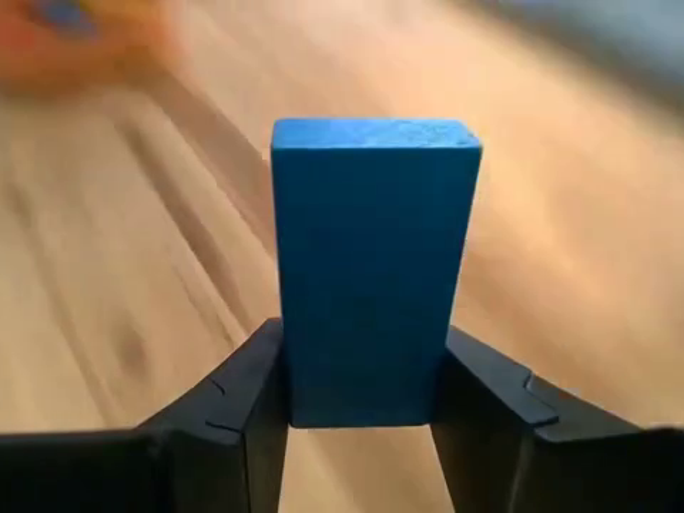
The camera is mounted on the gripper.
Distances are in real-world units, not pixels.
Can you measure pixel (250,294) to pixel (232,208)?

0.080 metres

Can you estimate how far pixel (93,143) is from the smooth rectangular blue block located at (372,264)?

0.400 metres

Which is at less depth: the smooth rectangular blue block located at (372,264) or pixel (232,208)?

the smooth rectangular blue block located at (372,264)

